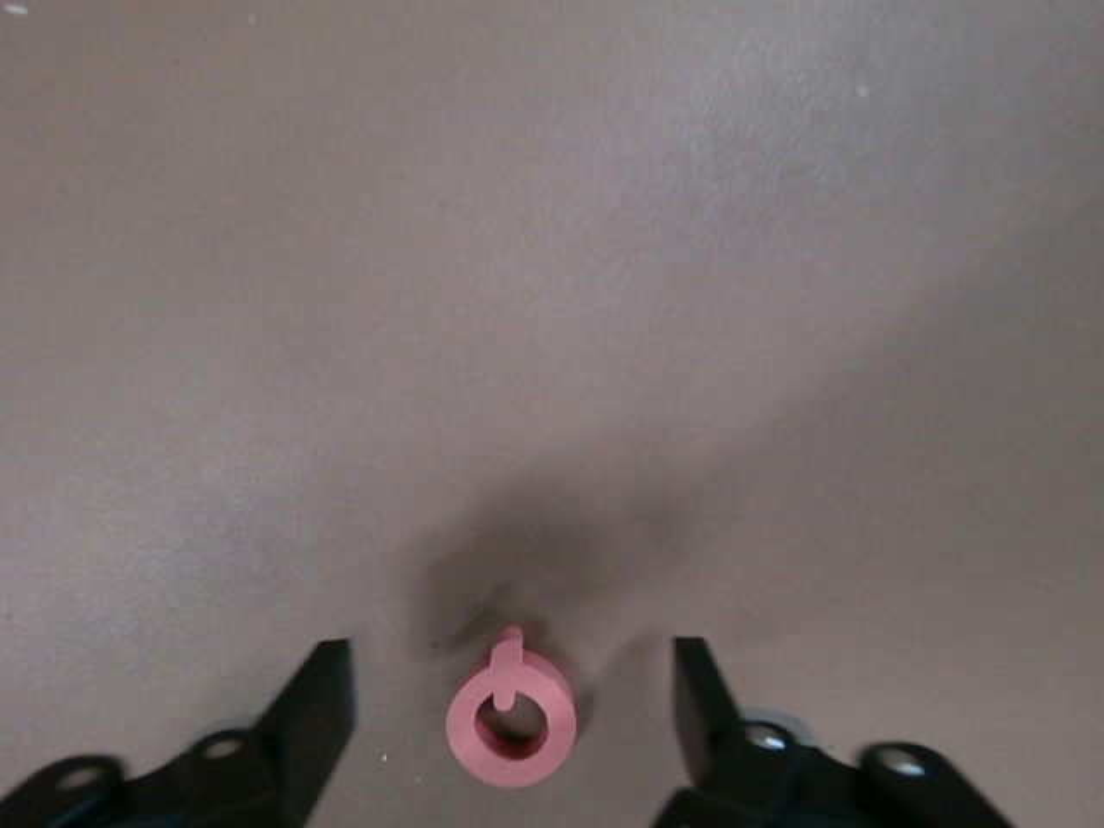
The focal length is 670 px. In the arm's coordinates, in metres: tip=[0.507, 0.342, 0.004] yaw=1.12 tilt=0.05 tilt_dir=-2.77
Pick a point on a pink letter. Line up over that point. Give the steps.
Pink letter: pixel (511, 725)
Where the gripper would land: (512, 655)
Gap right in the picture ≈ -0.002 m
Gap up in the picture ≈ -0.022 m
Picture right, in the arm's axes = (cos(yaw), sin(yaw)) = (cos(1.12), sin(1.12)) = (0.436, 0.900)
Picture up, in the arm's axes = (-sin(yaw), cos(yaw)) = (-0.900, 0.436)
Move = gap right × picture right + gap up × picture up = -0.002 × (0.436, 0.900) + (-0.022) × (-0.900, 0.436) = (0.019, -0.011) m
New position = tip + move = (0.507, 0.342) + (0.019, -0.011) = (0.526, 0.331) m
Distance to move = √(0.019² + (-0.011)²) = 0.022 m
Lined up to begin with (within 0.02 m)? 0.022 ≥ 0.02, so no
